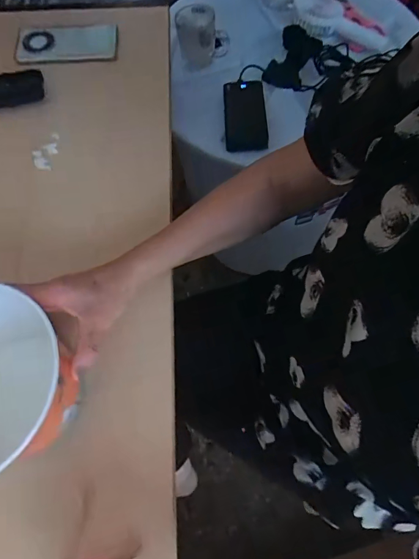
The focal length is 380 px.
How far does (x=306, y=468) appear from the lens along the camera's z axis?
1.542ft

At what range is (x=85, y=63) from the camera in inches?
24.29

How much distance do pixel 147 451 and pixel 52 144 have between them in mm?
436

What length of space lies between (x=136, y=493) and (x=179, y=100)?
0.656m

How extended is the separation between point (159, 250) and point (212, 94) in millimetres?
476

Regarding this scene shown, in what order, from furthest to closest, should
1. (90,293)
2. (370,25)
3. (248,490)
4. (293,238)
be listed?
(248,490) > (370,25) > (293,238) > (90,293)

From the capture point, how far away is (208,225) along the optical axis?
441mm

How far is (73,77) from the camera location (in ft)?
2.017

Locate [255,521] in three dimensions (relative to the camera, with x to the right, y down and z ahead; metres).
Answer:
(0.119, 0.623, 0.976)

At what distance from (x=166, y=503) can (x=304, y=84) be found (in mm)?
739

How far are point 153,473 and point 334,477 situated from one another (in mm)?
212

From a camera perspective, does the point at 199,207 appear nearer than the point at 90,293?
No

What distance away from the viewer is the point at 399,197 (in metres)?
0.282

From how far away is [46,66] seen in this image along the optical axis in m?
0.600

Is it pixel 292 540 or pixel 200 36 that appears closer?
pixel 200 36

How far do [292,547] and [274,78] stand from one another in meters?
1.057

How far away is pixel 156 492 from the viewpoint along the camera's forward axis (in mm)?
395

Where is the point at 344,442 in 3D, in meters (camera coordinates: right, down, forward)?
(0.108, 0.130, 0.304)

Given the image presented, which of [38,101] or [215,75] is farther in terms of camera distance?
[215,75]

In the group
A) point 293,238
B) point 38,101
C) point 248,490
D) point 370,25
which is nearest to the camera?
point 38,101

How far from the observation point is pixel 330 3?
2.562ft

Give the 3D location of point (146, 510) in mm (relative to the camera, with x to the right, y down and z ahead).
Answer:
(-64, 236, 386)

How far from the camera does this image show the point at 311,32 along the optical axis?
76.2cm
